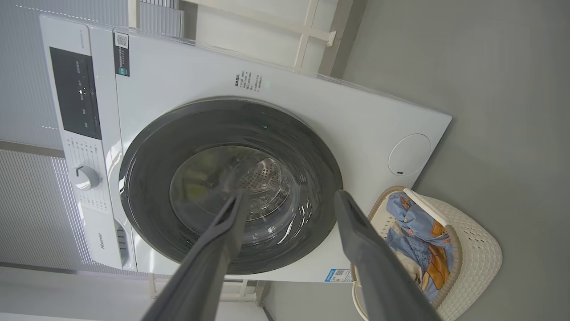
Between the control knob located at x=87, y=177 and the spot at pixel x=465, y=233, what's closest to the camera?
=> The spot at pixel x=465, y=233.
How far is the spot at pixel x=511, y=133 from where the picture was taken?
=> Depth: 36.2 centimetres.
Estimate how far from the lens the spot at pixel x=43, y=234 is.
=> The spot at pixel x=43, y=234 sits about 157.5 centimetres away.
